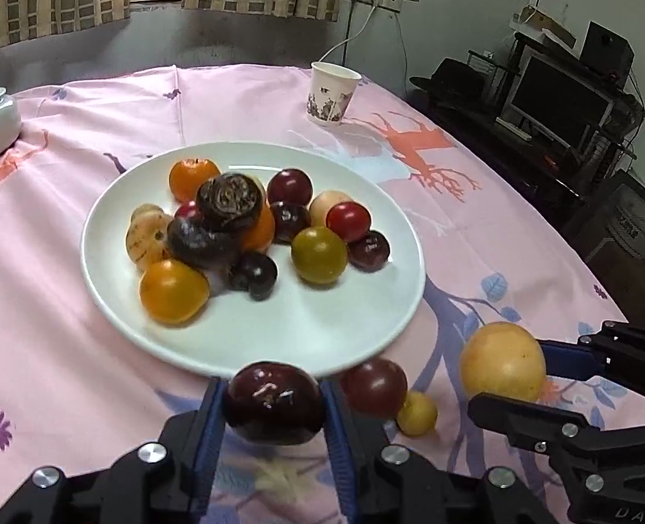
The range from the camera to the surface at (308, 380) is 10.7 centimeters.
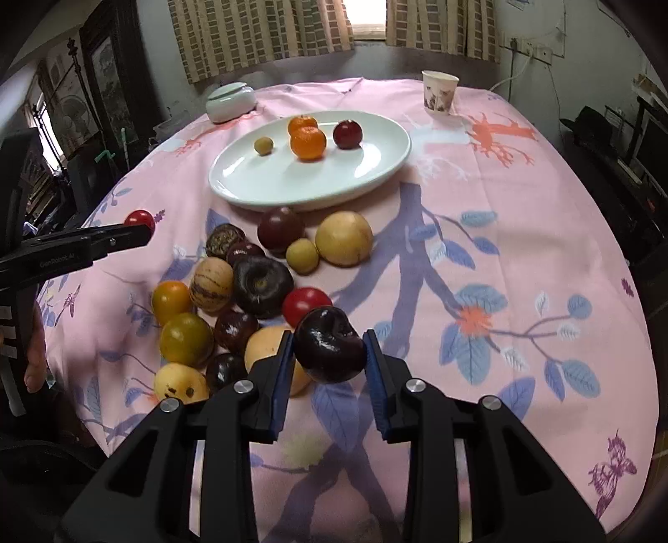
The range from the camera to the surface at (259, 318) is 17.9 centimeters.
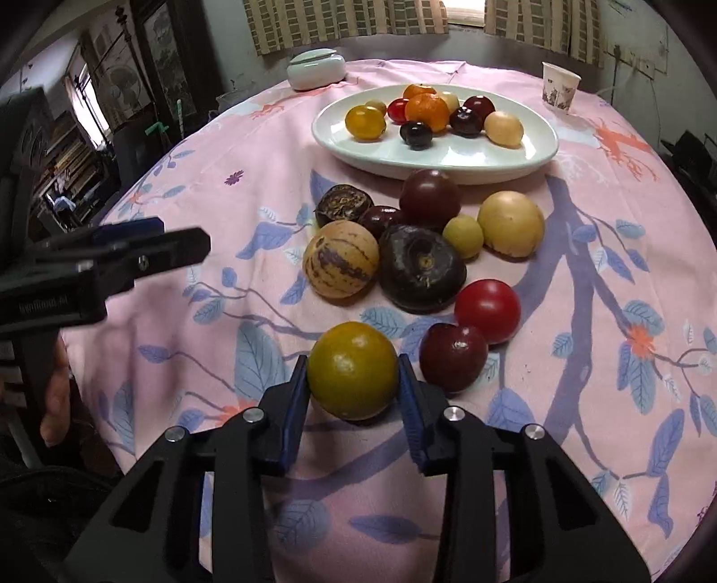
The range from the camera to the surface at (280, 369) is 13.2 centimeters.
